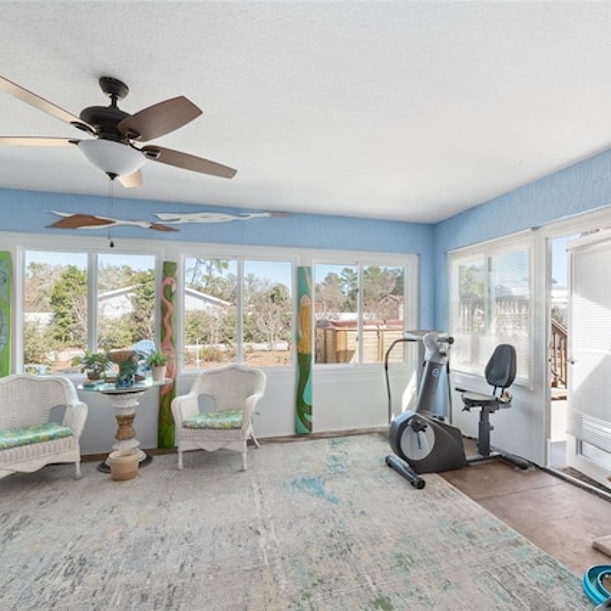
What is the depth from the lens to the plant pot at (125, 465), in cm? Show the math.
Opposite edges: (107, 461), (140, 461)
Actual size across the line of sight ≈ 26.7 cm
Size in the image = 140 - 107 = 33 px
Focal length ≈ 390 px
Depth = focal length · actual size / size in the image = 390 · 26.7 / 33 = 315.5 cm
